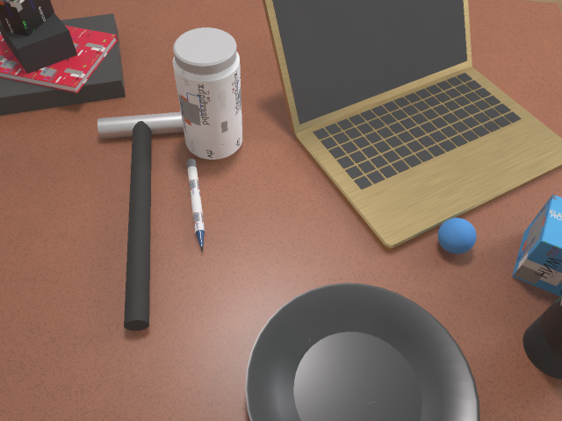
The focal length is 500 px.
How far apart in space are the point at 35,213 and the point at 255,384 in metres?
0.335

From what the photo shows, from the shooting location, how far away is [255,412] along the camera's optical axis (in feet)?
1.430

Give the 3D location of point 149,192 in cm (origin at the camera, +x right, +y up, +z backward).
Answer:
(-15.5, 2.1, -58.5)

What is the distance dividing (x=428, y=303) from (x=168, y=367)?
274 mm

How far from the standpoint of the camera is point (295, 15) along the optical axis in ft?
1.998

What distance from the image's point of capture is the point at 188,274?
54.0cm

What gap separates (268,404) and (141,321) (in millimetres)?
145

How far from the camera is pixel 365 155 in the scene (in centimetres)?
63.9

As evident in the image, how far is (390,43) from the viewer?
26.81 inches

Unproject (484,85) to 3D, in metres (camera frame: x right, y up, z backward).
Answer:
(0.292, 0.180, -0.730)

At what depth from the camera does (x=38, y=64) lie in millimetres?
669

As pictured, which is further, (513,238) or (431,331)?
(513,238)

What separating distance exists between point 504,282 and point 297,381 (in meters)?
0.253

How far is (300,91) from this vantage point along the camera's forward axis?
25.31 inches

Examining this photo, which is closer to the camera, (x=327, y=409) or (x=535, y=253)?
(x=327, y=409)

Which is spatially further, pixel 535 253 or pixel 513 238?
pixel 513 238

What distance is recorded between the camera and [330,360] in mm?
485
